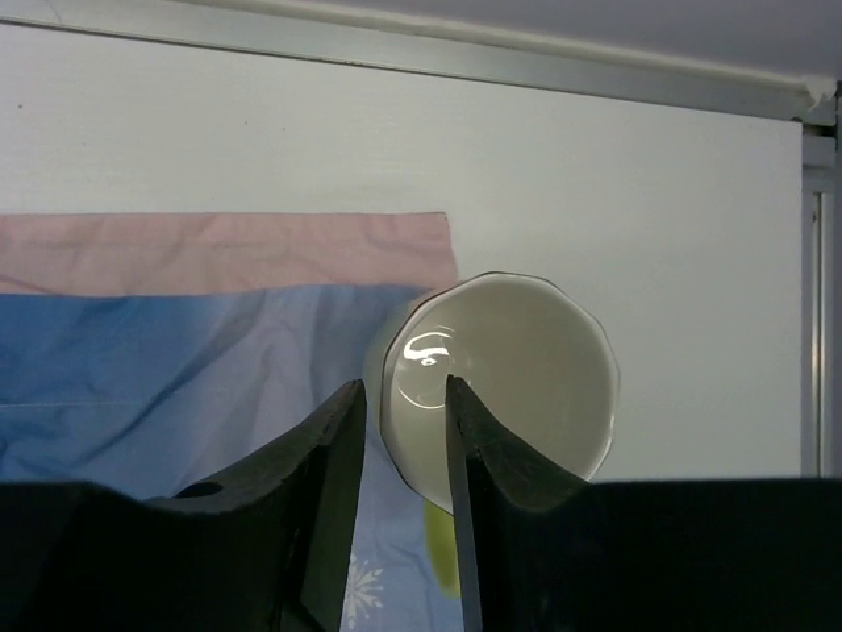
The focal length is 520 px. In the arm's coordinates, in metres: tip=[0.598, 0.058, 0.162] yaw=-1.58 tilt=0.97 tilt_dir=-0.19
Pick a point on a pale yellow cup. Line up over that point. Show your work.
Pale yellow cup: pixel (513, 370)
Spot straight below the gripper: (355, 374)
Error right in the image ≈ 0.067 m
Error up in the image ≈ 0.002 m
Image right, in the arm's axes = (cos(yaw), sin(yaw)) = (cos(-1.58), sin(-1.58)) = (-0.009, -1.000)
Image up, in the arm's axes = (-sin(yaw), cos(yaw)) = (1.000, -0.009)
Move = error right * image right + error up * image up = 0.067 * (-0.009, -1.000) + 0.002 * (1.000, -0.009) = (0.001, -0.067) m
New position = tip + move = (0.598, 0.058) + (0.001, -0.067) = (0.599, -0.009) m
Distance to move = sqrt(0.001^2 + (-0.067)^2) = 0.067 m
Lined up to begin with (within 0.02 m)? 0.067 >= 0.02, so no
